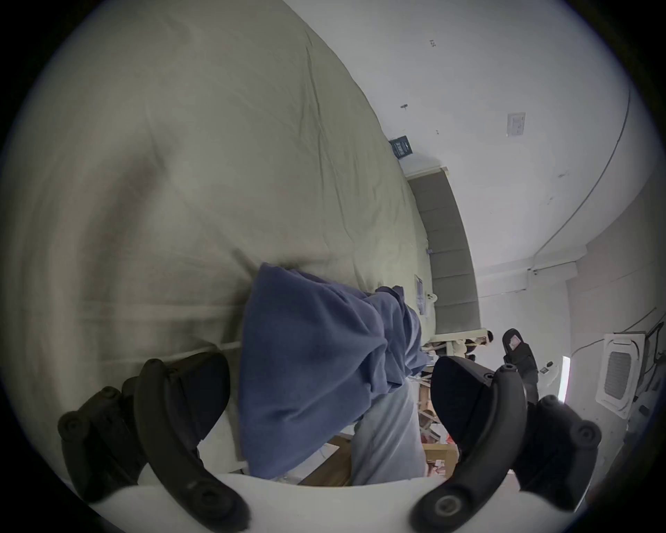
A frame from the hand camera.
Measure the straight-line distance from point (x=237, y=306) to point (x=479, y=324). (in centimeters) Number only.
120.8

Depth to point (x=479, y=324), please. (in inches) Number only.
34.6

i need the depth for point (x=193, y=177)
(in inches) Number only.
3.2

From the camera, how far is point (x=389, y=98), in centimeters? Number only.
78.9

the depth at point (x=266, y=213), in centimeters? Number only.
12.8

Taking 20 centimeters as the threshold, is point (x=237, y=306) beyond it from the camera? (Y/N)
N

